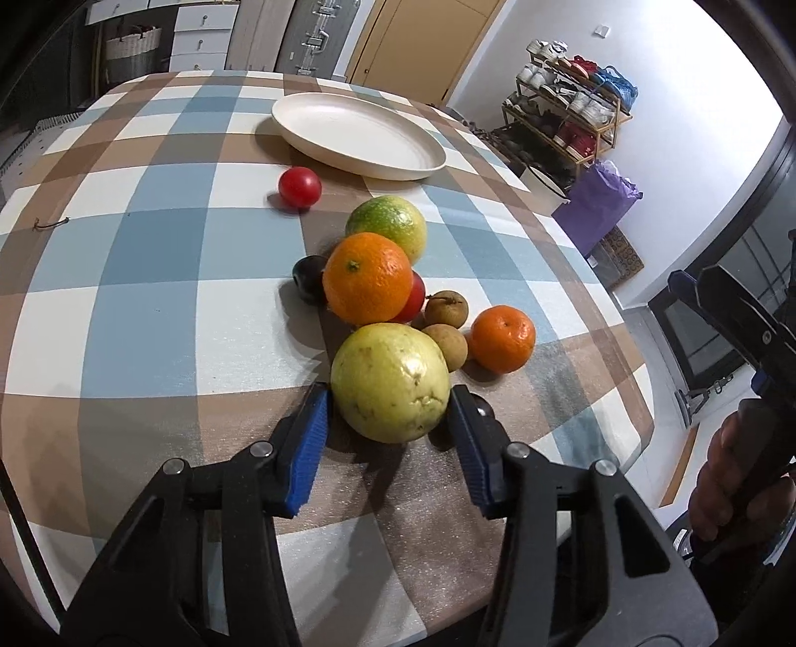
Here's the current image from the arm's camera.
Q: After exchanging the positions of the big yellow-green fruit at 391,381 and the red tomato at 300,187, would the camera see the red tomato at 300,187 as the nearer of the two? Answer in JSON.
A: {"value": "yes"}
Q: Using a heat-style depth colormap where near is light and far is dark, would the big yellow-green fruit at 391,381 or the red tomato at 300,187 be the lighter patch? Answer the big yellow-green fruit at 391,381 or the red tomato at 300,187. Answer in JSON.
A: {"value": "the big yellow-green fruit"}
